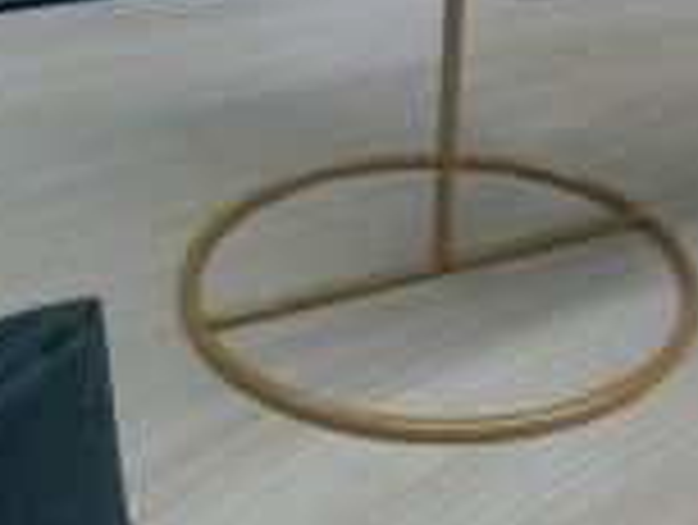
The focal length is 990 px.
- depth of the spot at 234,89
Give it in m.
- roughly 0.452 m
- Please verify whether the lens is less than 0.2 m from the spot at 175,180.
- no
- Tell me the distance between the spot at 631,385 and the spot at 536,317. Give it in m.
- roughly 0.043 m
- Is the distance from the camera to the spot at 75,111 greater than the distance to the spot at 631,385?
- yes
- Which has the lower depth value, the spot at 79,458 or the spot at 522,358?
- the spot at 79,458
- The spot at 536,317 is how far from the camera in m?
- roughly 0.292 m
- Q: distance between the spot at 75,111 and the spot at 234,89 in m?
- roughly 0.067 m
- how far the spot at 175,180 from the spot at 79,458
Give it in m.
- roughly 0.294 m
